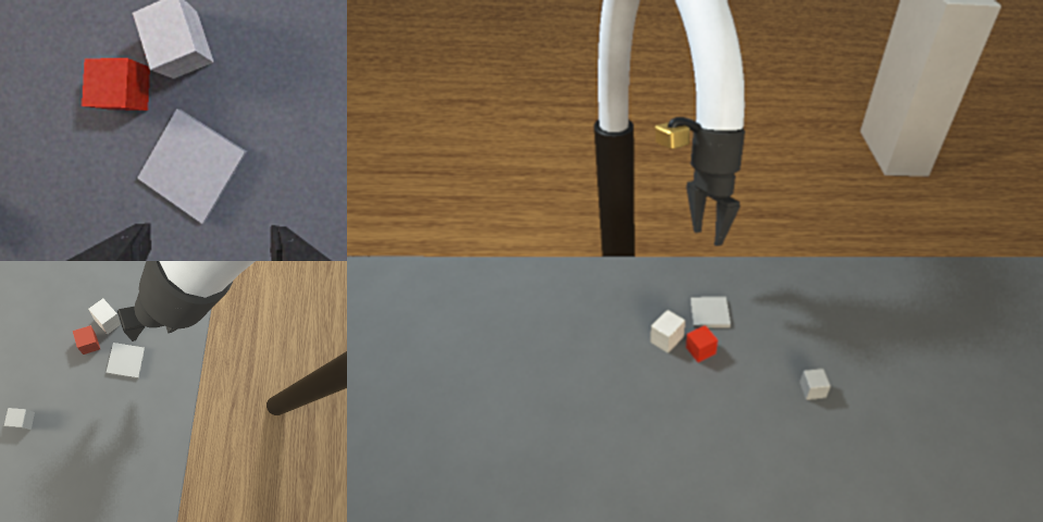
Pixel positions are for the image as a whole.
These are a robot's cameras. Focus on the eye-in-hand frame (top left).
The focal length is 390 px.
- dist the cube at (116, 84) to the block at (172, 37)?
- Roughly 5.0 cm.
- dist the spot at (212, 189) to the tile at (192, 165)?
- Roughly 2.2 cm.
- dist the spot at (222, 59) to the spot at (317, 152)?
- Roughly 9.1 cm.
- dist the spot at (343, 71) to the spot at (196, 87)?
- Roughly 10.2 cm.
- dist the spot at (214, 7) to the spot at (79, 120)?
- Roughly 13.4 cm.
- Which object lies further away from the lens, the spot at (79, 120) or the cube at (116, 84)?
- The spot at (79, 120).
